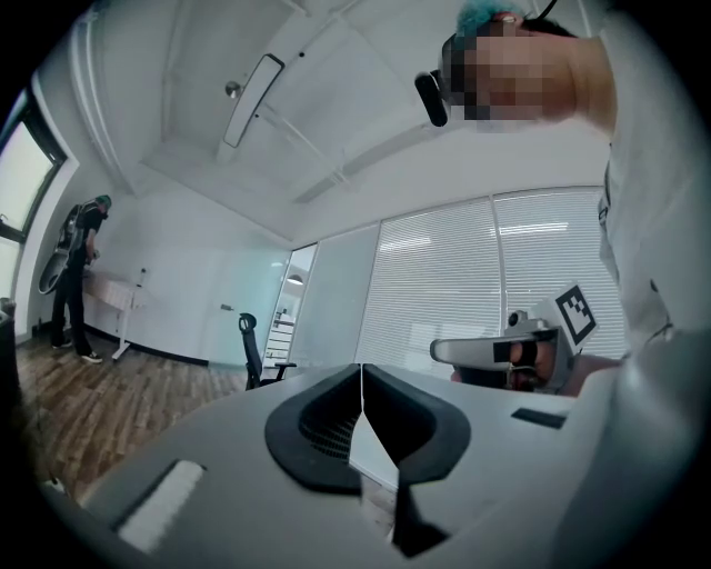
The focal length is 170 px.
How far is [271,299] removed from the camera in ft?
9.373

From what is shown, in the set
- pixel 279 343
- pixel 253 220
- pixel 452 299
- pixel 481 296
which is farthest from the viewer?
pixel 279 343

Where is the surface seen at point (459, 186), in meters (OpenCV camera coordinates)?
(0.954, -0.916, 1.318)

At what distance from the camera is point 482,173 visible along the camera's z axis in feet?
3.890

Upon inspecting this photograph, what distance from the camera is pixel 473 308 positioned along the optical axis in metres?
1.005

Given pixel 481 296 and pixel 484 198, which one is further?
pixel 484 198

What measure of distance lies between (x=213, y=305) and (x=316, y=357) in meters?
1.848

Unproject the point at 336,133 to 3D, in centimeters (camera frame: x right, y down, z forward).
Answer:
(-29.8, -201.3, 181.6)

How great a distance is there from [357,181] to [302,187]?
1212 millimetres

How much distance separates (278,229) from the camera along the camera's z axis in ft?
9.759

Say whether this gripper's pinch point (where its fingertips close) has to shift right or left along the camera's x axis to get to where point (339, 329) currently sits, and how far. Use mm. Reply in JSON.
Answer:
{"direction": "left", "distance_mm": 202}

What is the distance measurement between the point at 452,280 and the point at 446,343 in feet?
3.887

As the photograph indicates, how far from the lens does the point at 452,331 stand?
3.422ft

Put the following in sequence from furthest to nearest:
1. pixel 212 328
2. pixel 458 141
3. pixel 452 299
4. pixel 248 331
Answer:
pixel 212 328, pixel 458 141, pixel 248 331, pixel 452 299

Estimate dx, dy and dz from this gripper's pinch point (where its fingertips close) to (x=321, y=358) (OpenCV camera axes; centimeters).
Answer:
(-40.7, 77.1, 161.2)

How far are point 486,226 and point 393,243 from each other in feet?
2.733

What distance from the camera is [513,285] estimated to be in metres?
0.877

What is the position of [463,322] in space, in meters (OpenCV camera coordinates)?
(0.717, 0.271, 1.017)

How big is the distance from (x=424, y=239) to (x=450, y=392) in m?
1.524

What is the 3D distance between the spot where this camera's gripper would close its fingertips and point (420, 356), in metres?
1.204

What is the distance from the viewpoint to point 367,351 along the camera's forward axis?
4.605ft

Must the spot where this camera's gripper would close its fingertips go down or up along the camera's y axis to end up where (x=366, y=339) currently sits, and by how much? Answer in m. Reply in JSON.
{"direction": "down", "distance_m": 0.452}

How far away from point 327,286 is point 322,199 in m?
1.888

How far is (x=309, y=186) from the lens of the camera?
288.3 centimetres

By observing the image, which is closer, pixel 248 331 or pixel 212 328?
pixel 248 331

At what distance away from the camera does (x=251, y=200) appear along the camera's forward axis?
2565mm

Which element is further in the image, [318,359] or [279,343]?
[279,343]
